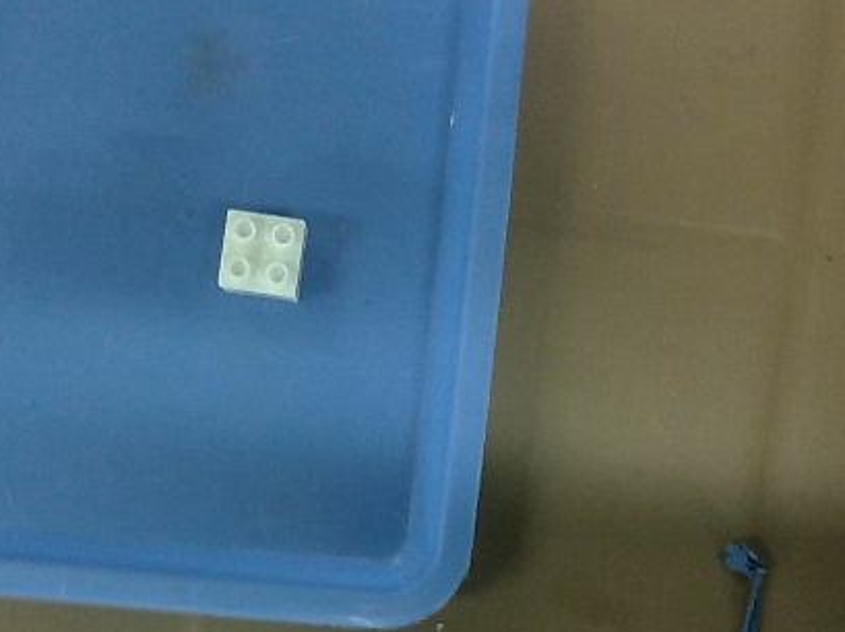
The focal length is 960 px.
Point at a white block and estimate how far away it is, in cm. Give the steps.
Location: (263, 244)
Opposite edges: (257, 294), (268, 216)
Apparent span = √((268 - 257)² + (294 - 216)²) = 79 px
Actual span ≈ 3.2 cm
Depth = focal length · actual span / apparent span = 960 · 3.2 / 79 = 38.9 cm
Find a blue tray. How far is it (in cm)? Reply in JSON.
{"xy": [60, 420], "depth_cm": 41.2}
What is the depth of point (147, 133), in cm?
40.8
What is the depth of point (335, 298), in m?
0.416
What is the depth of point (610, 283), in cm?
42.3
